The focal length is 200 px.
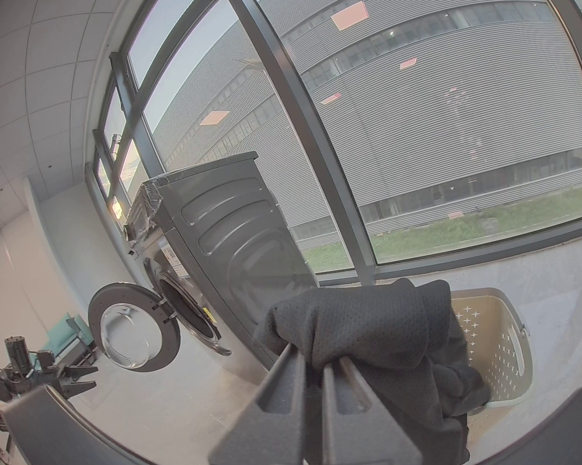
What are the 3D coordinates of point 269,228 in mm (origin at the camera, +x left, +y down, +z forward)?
(74, -13, 661)

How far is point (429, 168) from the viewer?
745 mm

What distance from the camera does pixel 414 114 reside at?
673 mm

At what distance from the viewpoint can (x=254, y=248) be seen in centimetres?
59.3

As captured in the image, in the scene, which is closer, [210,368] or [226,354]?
[226,354]

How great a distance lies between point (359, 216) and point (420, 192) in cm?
33.8

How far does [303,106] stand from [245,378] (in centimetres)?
126.2

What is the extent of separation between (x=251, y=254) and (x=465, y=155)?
972mm

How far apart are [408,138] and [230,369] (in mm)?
1358

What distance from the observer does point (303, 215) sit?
117.9 cm

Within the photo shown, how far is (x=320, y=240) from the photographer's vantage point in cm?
120.5

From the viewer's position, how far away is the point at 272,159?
109.6cm

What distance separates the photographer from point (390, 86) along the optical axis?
0.663 meters

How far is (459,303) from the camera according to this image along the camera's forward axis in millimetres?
322

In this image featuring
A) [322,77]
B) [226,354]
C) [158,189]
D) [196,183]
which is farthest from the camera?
[322,77]

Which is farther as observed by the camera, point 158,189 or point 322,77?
point 322,77

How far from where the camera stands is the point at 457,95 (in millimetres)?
534

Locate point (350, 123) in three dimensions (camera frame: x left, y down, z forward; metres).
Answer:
(-0.272, -0.521, 0.825)

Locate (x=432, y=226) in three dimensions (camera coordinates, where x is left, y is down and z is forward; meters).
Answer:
(-0.718, -0.032, 0.846)

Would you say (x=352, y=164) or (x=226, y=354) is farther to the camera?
(x=352, y=164)

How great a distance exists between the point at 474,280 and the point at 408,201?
0.500m

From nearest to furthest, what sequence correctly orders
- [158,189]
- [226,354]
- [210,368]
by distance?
1. [158,189]
2. [226,354]
3. [210,368]

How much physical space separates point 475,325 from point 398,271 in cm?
65.5
